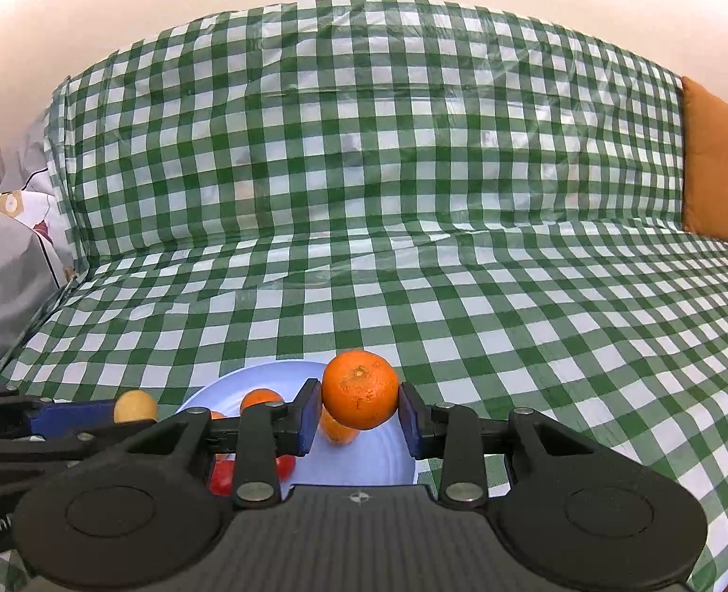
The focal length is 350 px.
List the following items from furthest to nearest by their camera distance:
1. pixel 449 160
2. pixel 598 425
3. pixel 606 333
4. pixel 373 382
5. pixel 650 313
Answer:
pixel 449 160 → pixel 650 313 → pixel 606 333 → pixel 598 425 → pixel 373 382

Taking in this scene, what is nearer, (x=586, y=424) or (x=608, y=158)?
(x=586, y=424)

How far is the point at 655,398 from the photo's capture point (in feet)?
0.843

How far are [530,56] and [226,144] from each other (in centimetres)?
58.8

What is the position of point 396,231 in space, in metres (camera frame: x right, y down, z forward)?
(0.052, -0.104, 0.569)

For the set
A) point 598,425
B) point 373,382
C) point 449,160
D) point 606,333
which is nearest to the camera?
point 373,382

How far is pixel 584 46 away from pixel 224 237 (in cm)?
84.6

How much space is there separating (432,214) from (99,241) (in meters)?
0.639

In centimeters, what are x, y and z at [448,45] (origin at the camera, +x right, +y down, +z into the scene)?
(15.1, -44.7, 50.5)

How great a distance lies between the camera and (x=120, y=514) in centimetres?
4.1

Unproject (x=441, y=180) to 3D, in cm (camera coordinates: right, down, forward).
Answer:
(13.6, -20.3, 58.8)

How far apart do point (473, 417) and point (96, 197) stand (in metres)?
0.707

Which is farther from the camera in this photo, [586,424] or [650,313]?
[650,313]

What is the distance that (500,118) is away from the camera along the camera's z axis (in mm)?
550

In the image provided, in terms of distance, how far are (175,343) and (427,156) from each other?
1.582 ft

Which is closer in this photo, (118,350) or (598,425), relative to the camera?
(598,425)

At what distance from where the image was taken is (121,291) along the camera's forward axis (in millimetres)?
470

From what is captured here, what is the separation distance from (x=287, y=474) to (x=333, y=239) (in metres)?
0.397

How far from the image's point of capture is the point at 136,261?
0.558m

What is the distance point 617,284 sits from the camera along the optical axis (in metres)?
0.443

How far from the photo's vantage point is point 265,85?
0.491 metres

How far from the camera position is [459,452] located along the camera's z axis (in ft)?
0.234

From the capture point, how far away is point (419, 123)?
0.548 meters
